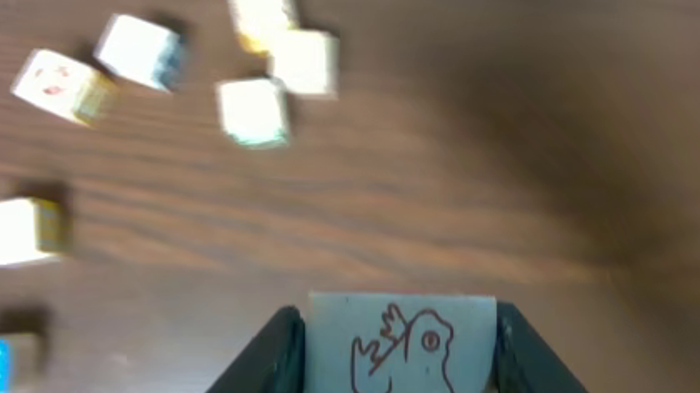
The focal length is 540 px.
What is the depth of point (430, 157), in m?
0.341
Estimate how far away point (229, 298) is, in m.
0.312
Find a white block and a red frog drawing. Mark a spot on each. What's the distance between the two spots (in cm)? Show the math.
White block: at (14, 225), depth ~ 28.3 cm
Red frog drawing: at (402, 388), depth ~ 8.0 cm
Gap in the image plane ~ 20.0 cm
Depth gap = 28.3 - 8.0 = 20.3 cm
Straight-line distance = sqrt(gap in the image plane**2 + depth gap**2) = sqrt(20.0**2 + 20.3**2) = 28.5 cm
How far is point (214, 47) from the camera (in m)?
0.347
